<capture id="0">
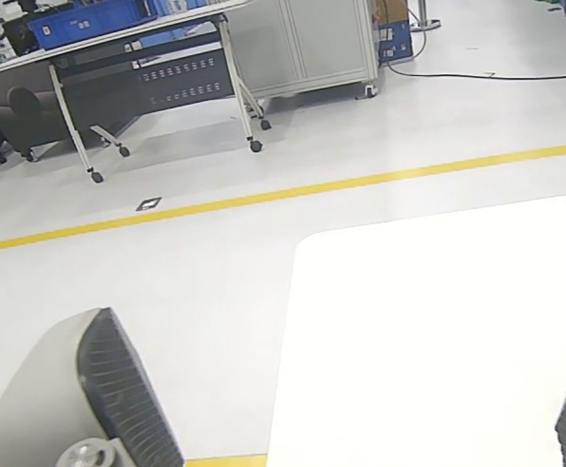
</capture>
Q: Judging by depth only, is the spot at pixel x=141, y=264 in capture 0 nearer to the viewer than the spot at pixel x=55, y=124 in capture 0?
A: yes
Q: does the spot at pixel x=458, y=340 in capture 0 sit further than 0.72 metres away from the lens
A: no
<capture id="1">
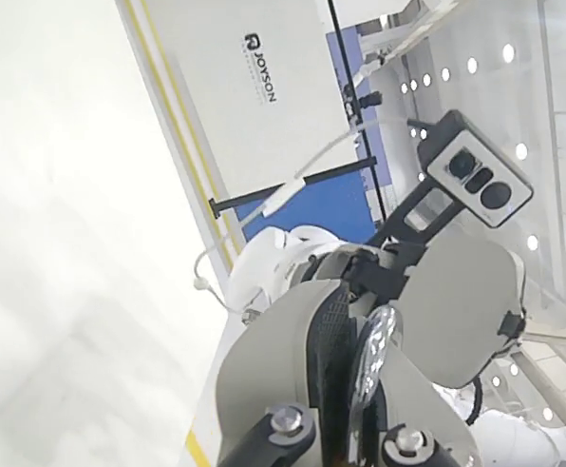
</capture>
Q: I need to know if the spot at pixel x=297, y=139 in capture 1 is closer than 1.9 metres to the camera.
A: no
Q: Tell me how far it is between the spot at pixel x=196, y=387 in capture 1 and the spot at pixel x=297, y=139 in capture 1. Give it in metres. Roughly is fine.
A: Close to 2.7 metres.
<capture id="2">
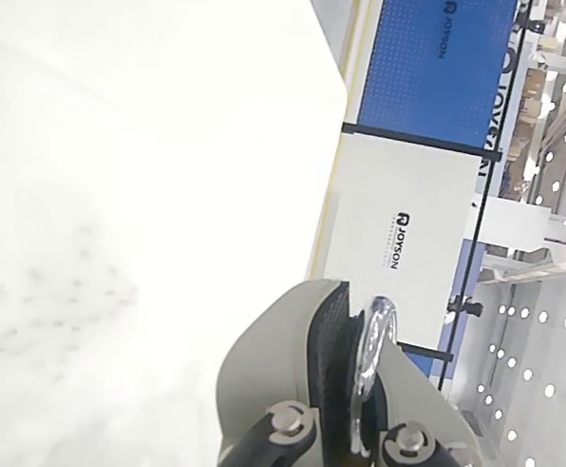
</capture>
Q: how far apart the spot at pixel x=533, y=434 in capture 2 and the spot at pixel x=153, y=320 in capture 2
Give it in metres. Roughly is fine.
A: It comes to 12.2 metres.
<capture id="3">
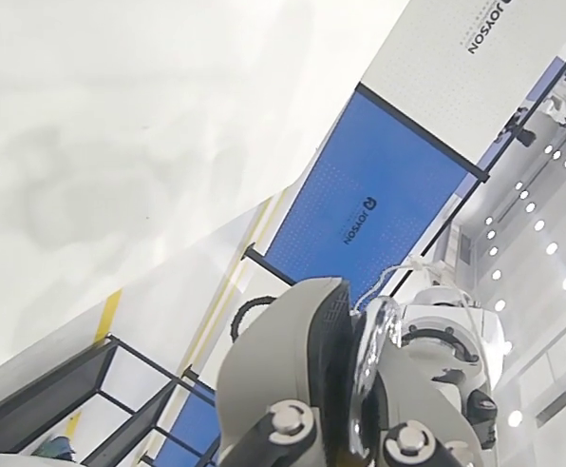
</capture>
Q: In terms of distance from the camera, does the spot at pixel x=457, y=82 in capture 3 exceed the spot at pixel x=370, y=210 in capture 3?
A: no
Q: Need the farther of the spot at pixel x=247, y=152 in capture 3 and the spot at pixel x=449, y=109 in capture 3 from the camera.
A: Looks like the spot at pixel x=449, y=109 in capture 3.
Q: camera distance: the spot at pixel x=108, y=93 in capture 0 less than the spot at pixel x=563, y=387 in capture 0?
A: no
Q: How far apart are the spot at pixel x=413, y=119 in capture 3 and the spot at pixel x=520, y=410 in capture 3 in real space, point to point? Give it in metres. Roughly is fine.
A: Looks like 8.6 metres.
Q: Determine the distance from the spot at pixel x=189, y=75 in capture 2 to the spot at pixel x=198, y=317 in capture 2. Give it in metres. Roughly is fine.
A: Estimated: 0.2 metres.
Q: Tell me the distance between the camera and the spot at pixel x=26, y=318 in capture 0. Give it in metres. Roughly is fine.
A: Somewhere near 2.0 metres.
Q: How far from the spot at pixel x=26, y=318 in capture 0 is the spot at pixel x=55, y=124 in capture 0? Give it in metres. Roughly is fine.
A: About 1.9 metres.
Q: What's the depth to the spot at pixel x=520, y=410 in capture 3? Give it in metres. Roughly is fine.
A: The spot at pixel x=520, y=410 in capture 3 sits about 8.9 metres away.
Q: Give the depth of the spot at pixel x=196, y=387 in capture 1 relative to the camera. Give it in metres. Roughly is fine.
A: Around 0.6 metres.
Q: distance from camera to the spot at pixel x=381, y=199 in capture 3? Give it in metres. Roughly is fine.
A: Maybe 3.2 metres.
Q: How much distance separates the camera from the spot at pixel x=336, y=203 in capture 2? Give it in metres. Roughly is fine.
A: Depth: 3.3 metres.
